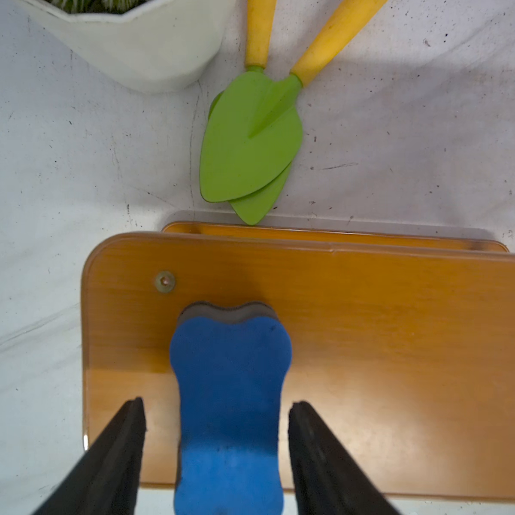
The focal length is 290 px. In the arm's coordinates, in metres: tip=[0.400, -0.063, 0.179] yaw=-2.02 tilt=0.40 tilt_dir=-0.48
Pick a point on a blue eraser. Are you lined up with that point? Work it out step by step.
Blue eraser: pixel (230, 379)
Going straight down, the gripper lands at: (220, 417)
Gap right in the picture ≈ 0.003 m
Gap up in the picture ≈ 0.015 m
Picture right, in the arm's axes = (cos(yaw), sin(yaw)) = (cos(-2.02), sin(-2.02)) = (-0.434, -0.901)
Picture up, in the arm's axes = (-sin(yaw), cos(yaw)) = (0.901, -0.434)
Move = gap right × picture right + gap up × picture up = 0.003 × (-0.434, -0.901) + 0.015 × (0.901, -0.434) = (0.012, -0.009) m
Target = tip + move = (0.400, -0.063) + (0.012, -0.009) = (0.412, -0.072) m
Distance to move = √(0.012² + (-0.009)²) = 0.015 m
Lined up (within 0.02 m)? 0.015 < 0.02, so yes
